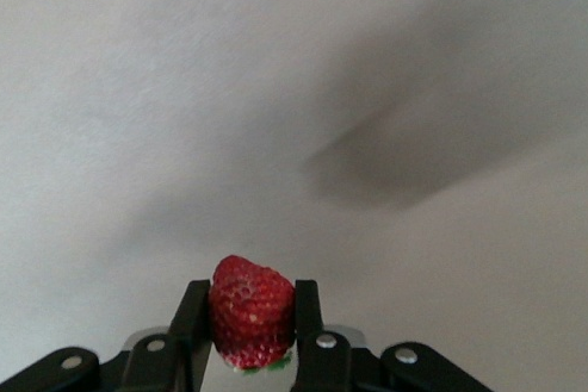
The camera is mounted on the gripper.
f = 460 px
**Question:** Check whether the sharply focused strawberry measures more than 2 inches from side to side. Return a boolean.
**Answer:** False

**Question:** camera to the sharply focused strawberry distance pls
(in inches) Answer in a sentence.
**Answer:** The z-distance from the camera to the sharply focused strawberry is 5.1 inches.

